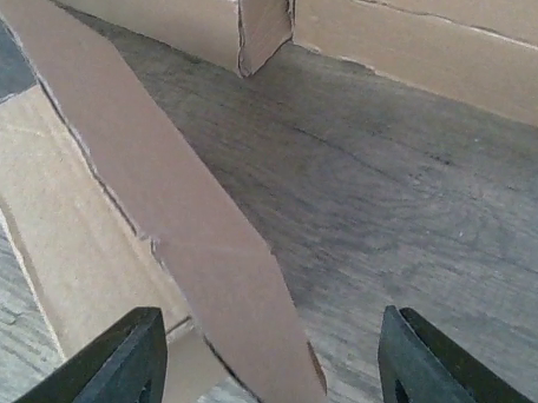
the box at x=73, y=172 side-to-side offset from the gripper axis	0.064 meters left
the cardboard lid at x=223, y=266 alignment move from the gripper axis	0.011 meters left; 0.010 meters up
fingertips to the box at x=73, y=172 along approach axis	0.062 meters
estimated depth of the cardboard lid at x=223, y=266	0.100 meters
